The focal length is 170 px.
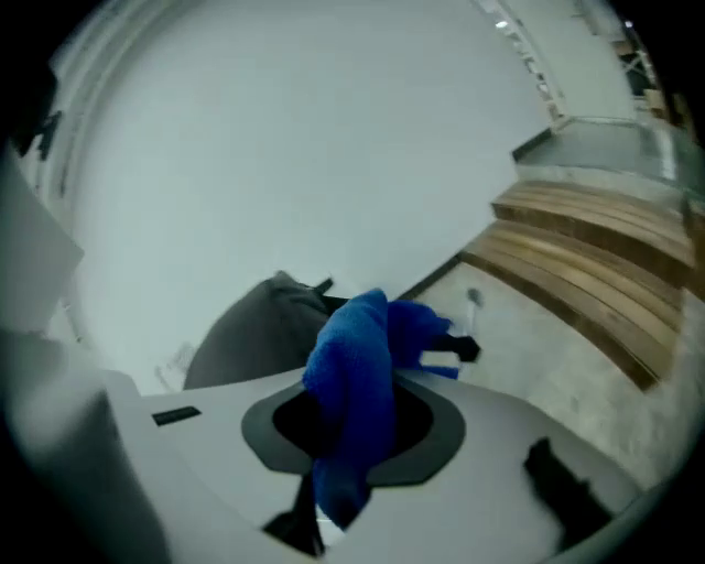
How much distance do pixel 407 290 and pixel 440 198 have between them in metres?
0.51

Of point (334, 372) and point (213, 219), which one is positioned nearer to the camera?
point (334, 372)

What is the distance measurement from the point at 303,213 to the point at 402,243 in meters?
0.47

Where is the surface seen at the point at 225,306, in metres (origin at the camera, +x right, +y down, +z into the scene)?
(-0.735, 0.135, 0.795)

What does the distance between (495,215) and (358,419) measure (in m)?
1.20

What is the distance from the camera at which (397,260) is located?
31.92 inches

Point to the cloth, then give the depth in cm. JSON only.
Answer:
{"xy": [358, 379], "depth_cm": 6.9}

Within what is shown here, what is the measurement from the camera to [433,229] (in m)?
0.77

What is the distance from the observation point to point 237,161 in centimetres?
50.6

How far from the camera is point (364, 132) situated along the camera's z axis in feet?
1.75

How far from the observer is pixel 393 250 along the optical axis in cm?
78.5

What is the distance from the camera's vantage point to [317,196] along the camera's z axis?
0.63 metres

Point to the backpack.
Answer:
(266,326)

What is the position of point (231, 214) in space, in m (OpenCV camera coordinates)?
(-0.541, -0.300, 0.601)

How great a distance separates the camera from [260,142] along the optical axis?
49.1cm

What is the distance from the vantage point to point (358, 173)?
60.8cm

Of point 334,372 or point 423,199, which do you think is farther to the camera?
point 423,199

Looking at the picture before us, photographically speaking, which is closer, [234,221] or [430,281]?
[234,221]

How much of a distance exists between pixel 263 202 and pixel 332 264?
0.41 metres
